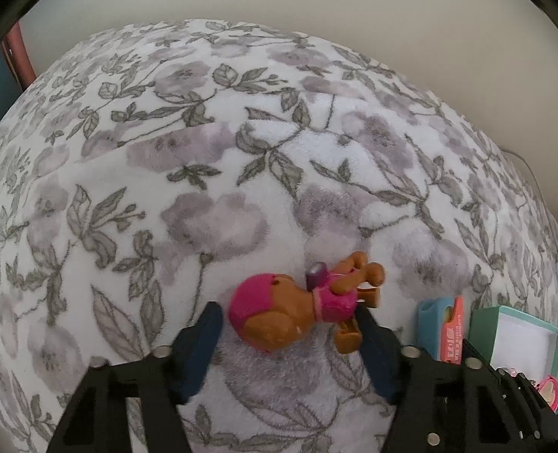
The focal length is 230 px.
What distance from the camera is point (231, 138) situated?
0.160 m

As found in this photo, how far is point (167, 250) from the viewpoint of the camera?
13.3 centimetres

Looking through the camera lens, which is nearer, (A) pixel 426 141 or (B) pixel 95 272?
(B) pixel 95 272

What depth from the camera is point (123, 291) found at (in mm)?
119

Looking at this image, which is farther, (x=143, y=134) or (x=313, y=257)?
(x=143, y=134)

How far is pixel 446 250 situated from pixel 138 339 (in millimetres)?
219

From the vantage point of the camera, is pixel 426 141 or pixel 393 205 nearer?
pixel 393 205

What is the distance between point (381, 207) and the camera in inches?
6.03

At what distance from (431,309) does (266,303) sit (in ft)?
0.362

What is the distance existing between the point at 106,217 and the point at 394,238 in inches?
8.04

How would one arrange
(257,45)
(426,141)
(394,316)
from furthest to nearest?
(257,45), (426,141), (394,316)

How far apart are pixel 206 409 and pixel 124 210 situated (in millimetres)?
139

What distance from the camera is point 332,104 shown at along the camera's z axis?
7.79 inches

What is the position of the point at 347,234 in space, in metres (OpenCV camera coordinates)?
(0.045, 0.005, 0.150)

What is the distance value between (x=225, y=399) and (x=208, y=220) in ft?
0.362

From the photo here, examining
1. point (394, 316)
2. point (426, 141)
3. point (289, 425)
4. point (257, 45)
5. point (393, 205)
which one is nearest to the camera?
point (289, 425)

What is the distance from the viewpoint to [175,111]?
0.177 metres

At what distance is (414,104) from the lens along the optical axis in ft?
0.759

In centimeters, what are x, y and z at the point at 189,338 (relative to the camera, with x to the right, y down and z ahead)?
(-3.6, 4.3, 7.9)

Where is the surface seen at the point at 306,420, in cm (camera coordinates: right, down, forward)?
(1.6, 11.6, 10.4)

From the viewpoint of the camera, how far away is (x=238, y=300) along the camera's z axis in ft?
0.331

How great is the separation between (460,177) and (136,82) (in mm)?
375

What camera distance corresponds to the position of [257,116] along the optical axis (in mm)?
181
